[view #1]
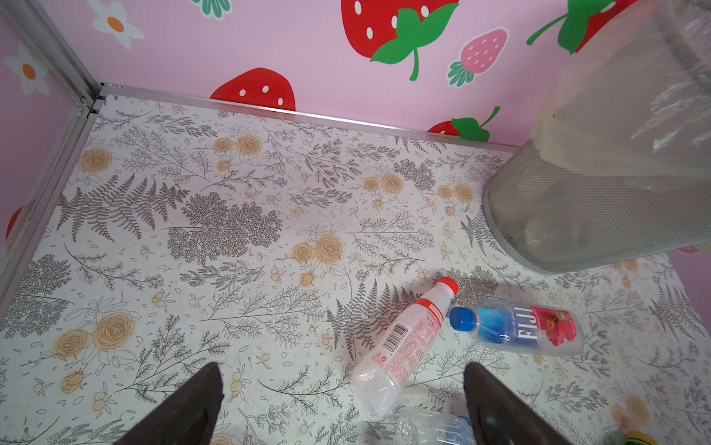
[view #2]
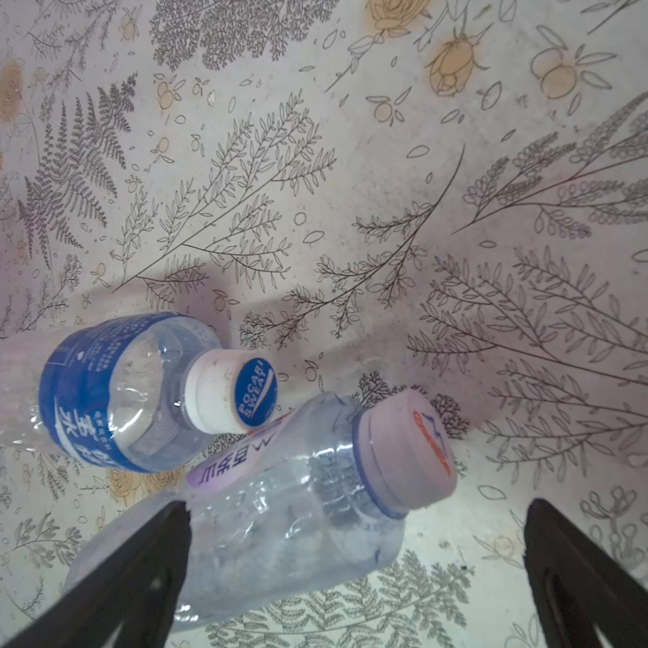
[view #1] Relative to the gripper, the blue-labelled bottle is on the right.
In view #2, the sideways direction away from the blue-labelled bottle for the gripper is right.
